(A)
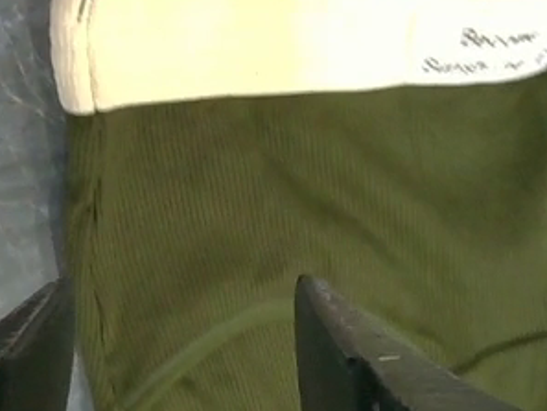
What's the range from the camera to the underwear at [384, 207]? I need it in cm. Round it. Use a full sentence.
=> The underwear at [384, 207] is at a depth of 27 centimetres.
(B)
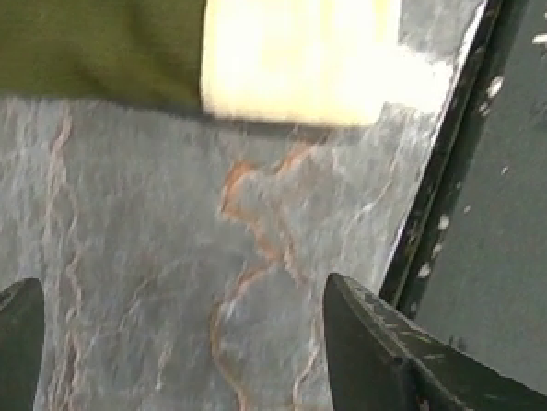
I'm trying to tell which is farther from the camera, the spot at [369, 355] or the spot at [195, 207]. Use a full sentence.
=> Seen from the camera, of the spot at [369, 355] and the spot at [195, 207] the further one is the spot at [195, 207].
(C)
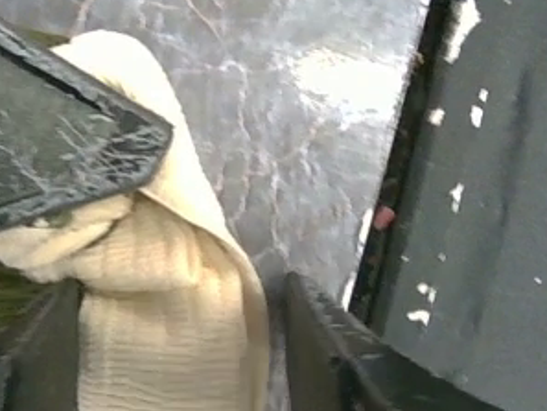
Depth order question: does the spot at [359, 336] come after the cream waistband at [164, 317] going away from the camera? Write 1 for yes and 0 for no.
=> 0
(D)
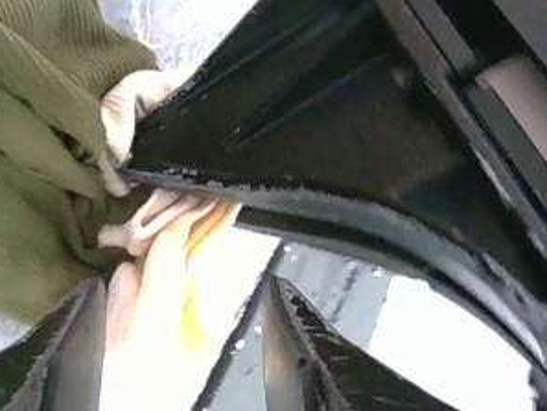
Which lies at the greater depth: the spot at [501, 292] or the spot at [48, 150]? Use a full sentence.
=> Of the spot at [501, 292] and the spot at [48, 150], the camera is farther from the spot at [48, 150].
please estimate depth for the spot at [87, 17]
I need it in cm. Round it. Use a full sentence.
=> From the lens, the spot at [87, 17] is about 18 centimetres away.
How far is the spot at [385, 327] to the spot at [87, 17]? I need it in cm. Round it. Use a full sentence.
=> The spot at [87, 17] lies at a distance from the spot at [385, 327] of about 30 centimetres.
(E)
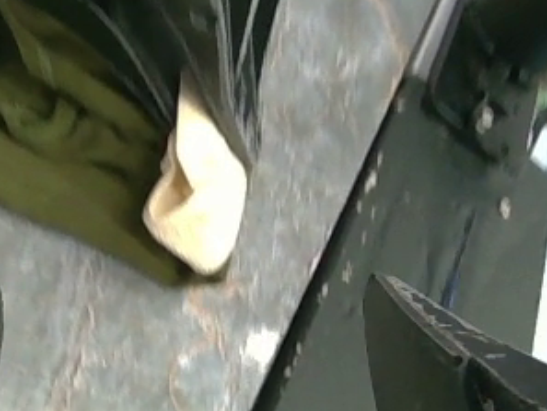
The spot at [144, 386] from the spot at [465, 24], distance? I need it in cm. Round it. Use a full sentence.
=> distance from the spot at [144, 386] to the spot at [465, 24] is roughly 32 centimetres
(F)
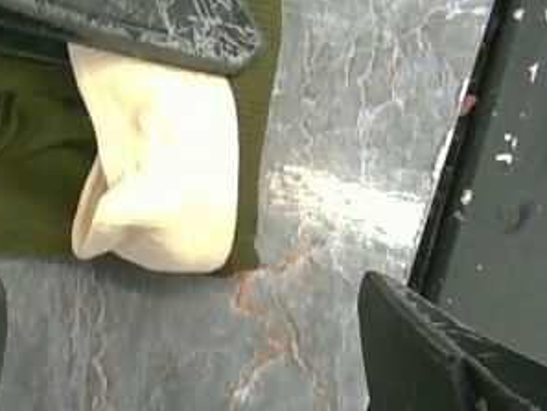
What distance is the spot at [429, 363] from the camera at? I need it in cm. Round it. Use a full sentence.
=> The spot at [429, 363] sits 11 centimetres from the camera.
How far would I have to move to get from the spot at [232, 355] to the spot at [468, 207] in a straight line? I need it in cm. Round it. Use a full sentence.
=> A string stretched from the spot at [232, 355] to the spot at [468, 207] would measure 7 centimetres.
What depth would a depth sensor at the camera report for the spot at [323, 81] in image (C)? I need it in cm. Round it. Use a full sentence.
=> The spot at [323, 81] in image (C) has a depth from the camera of 15 centimetres.
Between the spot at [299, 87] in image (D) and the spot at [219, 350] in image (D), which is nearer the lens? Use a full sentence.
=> Of the spot at [219, 350] in image (D) and the spot at [299, 87] in image (D), the lower depth value goes to the spot at [299, 87] in image (D).
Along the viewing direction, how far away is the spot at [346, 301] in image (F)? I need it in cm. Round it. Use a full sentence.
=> The spot at [346, 301] in image (F) is at a depth of 19 centimetres.
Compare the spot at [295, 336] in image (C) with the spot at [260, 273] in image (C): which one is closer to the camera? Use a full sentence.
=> Out of the spot at [295, 336] in image (C) and the spot at [260, 273] in image (C), closest to the camera is the spot at [295, 336] in image (C).
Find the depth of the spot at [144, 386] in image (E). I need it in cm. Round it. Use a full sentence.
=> The distance between the lens and the spot at [144, 386] in image (E) is 25 centimetres.
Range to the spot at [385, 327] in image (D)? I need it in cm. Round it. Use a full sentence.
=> Along the camera's viewing axis, the spot at [385, 327] in image (D) is 43 centimetres out.
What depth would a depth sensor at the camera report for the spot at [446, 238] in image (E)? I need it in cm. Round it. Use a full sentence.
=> Seen from the camera, the spot at [446, 238] in image (E) lies at a depth of 37 centimetres.
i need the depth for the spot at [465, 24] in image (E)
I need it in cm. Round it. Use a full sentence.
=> Relative to the camera, the spot at [465, 24] in image (E) sits at a depth of 46 centimetres.
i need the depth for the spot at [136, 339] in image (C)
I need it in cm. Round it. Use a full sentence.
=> From where the picture was taken, the spot at [136, 339] in image (C) is about 14 centimetres away.
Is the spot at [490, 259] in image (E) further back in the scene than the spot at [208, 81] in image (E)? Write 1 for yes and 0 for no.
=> 1
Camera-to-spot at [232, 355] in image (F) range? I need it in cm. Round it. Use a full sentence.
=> Along the camera's viewing axis, the spot at [232, 355] in image (F) is 19 centimetres out.
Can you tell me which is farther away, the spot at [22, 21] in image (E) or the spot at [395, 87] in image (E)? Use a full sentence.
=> Depth comparison of the spot at [22, 21] in image (E) and the spot at [395, 87] in image (E): the farther is the spot at [395, 87] in image (E).
